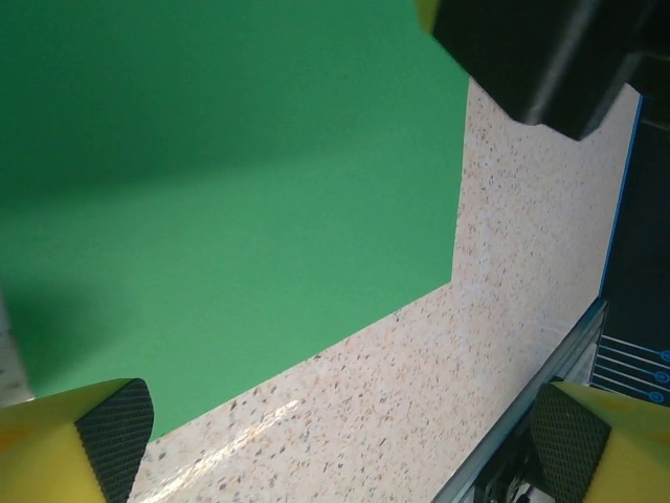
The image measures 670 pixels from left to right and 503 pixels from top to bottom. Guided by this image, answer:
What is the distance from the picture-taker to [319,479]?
18.8 centimetres

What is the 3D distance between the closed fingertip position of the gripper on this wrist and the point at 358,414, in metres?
0.116

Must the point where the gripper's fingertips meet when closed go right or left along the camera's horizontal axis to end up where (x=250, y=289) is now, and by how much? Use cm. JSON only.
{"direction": "left", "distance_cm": 2.9}

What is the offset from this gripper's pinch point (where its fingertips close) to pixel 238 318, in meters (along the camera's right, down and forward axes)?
(-0.033, -0.012, 0.041)

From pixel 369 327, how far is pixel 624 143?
0.463m

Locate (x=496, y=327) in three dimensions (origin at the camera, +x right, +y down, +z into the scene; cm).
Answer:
(12.3, 5.8, 30.8)

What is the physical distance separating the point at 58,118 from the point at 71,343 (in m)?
0.053

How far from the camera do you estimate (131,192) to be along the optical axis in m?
0.101

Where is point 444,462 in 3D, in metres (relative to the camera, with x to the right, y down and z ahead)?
(0.080, 0.155, 0.296)

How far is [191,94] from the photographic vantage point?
4.20 inches

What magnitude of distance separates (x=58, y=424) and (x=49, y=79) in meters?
0.069

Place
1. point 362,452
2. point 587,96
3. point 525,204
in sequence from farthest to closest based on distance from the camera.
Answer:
point 525,204, point 362,452, point 587,96

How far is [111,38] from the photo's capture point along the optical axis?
0.299 ft

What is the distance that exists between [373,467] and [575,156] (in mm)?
304

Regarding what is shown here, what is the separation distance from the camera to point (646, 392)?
0.617m

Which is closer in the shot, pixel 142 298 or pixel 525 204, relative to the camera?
pixel 142 298

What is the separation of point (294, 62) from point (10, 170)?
82mm

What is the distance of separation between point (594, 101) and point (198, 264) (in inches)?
4.29

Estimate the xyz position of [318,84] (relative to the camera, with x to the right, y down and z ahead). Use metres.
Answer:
(-0.005, -0.056, 0.136)

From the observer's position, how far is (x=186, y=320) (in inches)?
4.76

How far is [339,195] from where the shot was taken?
155mm

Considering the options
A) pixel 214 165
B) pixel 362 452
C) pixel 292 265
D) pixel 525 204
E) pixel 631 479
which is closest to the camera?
pixel 631 479

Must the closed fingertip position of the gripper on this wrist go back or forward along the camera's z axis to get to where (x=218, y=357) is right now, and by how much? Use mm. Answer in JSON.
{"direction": "forward", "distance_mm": 39}

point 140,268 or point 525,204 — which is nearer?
point 140,268

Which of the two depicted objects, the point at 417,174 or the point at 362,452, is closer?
the point at 417,174

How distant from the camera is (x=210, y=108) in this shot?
0.111 metres

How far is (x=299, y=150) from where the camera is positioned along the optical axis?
136 millimetres
